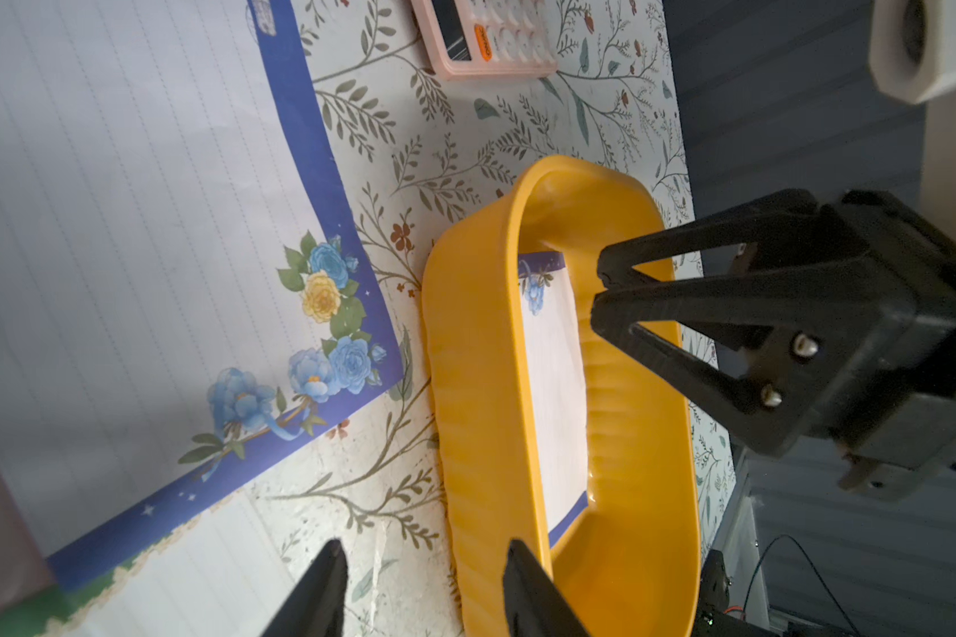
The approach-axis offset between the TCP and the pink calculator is 18.7 centimeters.
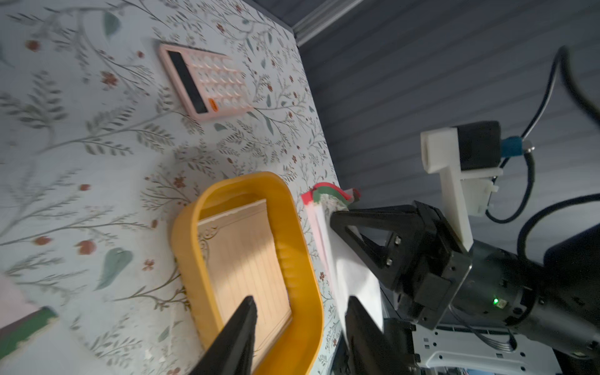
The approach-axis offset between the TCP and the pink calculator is 25.7 centimeters.
